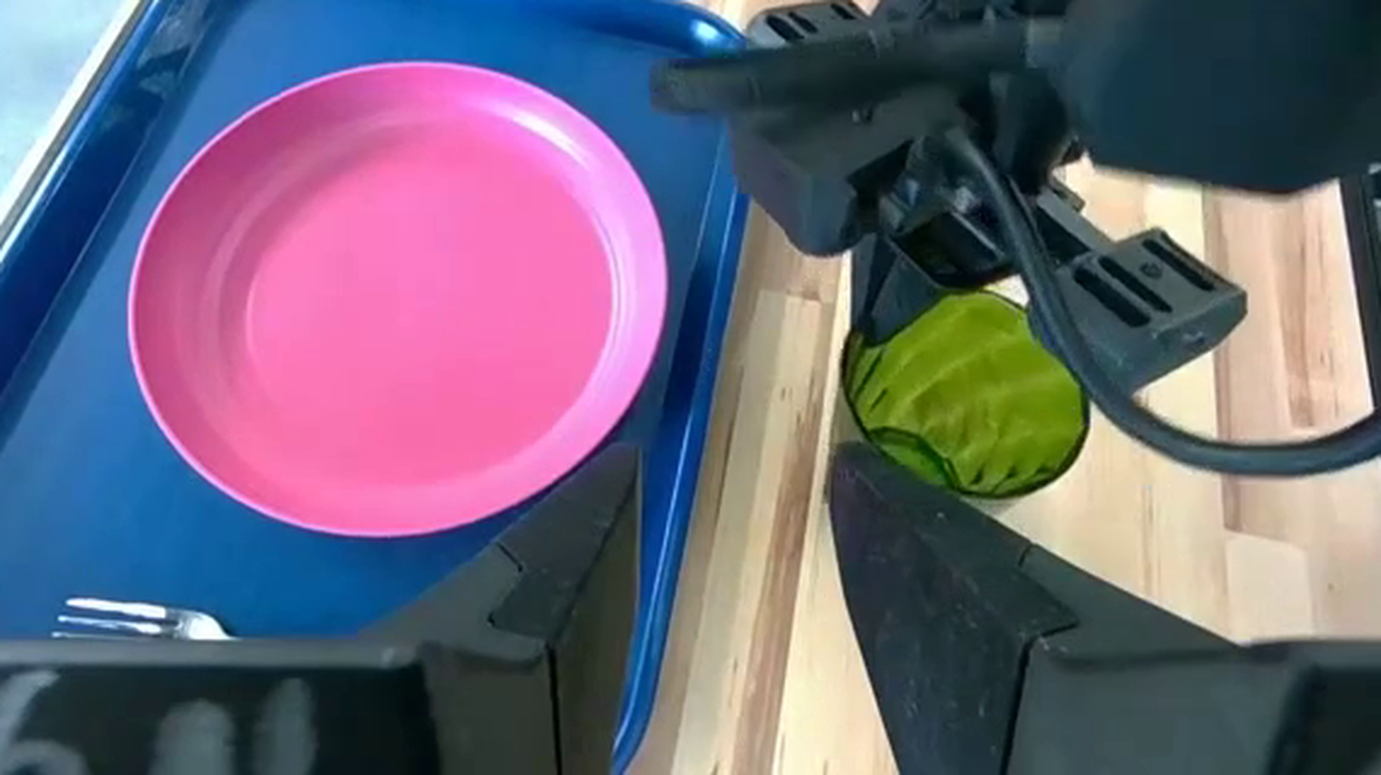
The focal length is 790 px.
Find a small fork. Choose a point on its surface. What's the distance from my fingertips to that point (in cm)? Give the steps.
Where the fingertips would meet: at (747, 483), depth ≈ 11.0 cm
Small fork: at (136, 616), depth ≈ 34.3 cm
Ahead = object depth - fingertip depth = 34.3 - 11.0 = 23.3 cm
Right of the fingertips ≈ -24.8 cm
Down from the fingertips ≈ 10.0 cm
Distance = sqrt(ahead^2 + right^2 + down^2) = sqrt(23.3^2 + (-24.8)^2 + 10.0^2) = 35.5 cm
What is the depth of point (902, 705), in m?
0.082
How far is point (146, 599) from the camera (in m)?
0.349
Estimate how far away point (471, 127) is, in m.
0.438
